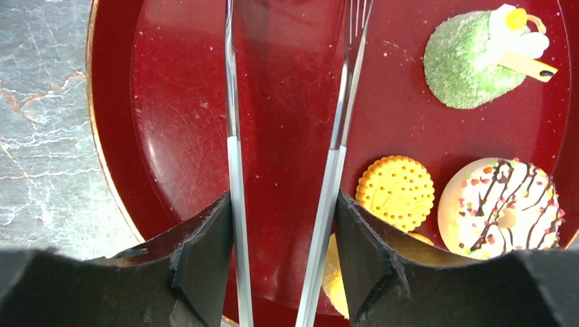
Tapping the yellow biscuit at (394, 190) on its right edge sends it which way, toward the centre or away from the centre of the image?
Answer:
toward the centre
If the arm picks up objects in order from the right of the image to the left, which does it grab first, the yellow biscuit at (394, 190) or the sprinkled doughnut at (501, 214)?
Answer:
the sprinkled doughnut
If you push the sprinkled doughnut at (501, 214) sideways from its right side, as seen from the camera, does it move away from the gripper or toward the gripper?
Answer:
toward the gripper
